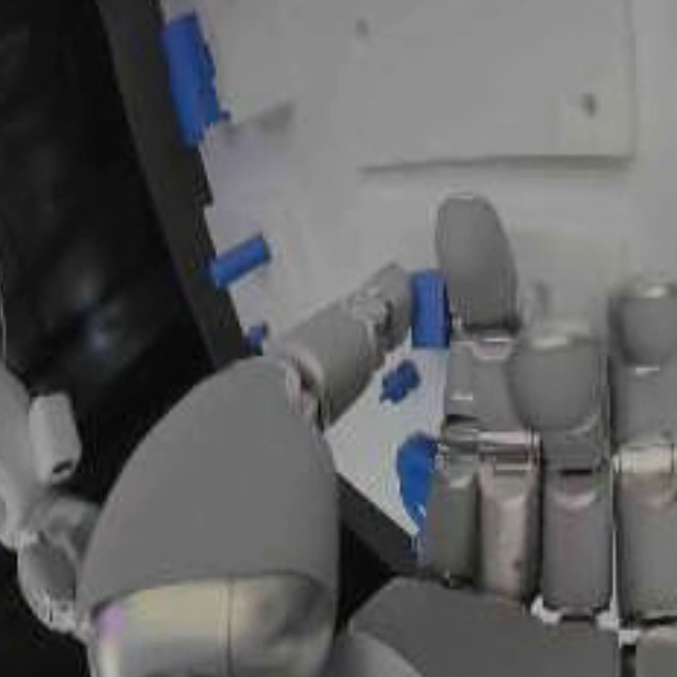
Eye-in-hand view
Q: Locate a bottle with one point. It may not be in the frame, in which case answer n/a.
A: n/a
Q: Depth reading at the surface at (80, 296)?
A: The camera is 25.8 inches from the surface at (80, 296).
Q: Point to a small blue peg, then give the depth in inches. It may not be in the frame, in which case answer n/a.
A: (427, 307), 5.2 inches
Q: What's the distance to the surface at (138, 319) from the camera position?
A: Depth: 28.6 inches.
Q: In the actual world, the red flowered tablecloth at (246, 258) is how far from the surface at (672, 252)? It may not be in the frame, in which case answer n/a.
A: n/a
